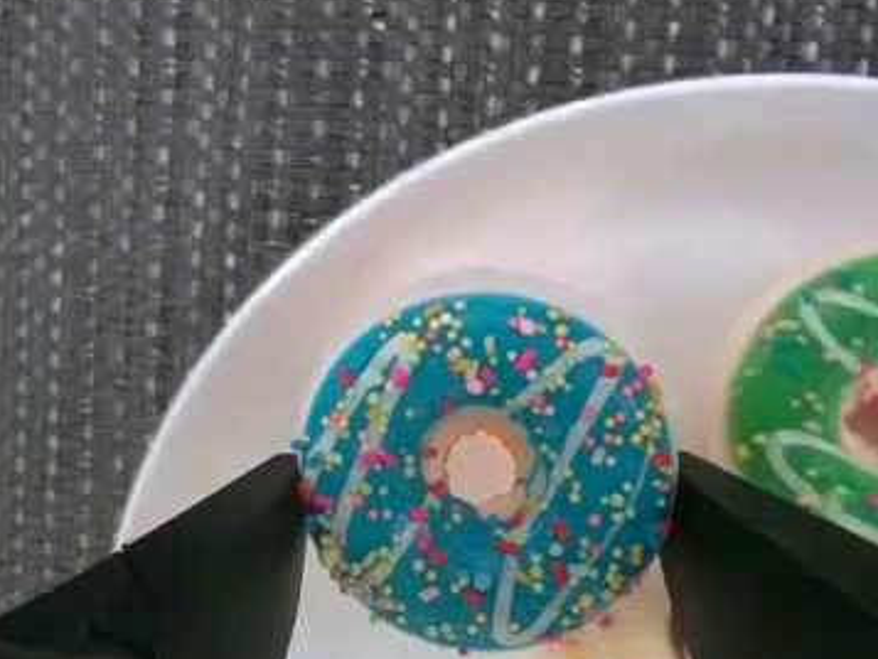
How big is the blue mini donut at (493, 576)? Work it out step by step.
Physical span ≈ 4.3 cm
Edges: (303, 470), (675, 470)
Span in pixels = 675 - 303 = 372 px
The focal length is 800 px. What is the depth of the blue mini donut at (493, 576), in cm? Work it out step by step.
Depth = focal length × physical span / span in pixels = 800 × 4.3 / 372 = 9.2 cm
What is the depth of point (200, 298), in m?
0.134
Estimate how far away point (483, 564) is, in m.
0.091
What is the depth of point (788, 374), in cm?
10.2
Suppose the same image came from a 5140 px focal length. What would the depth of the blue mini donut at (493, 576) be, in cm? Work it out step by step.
Depth = focal length × physical span / span in pixels = 5140 × 4.3 / 372 = 59.4 cm
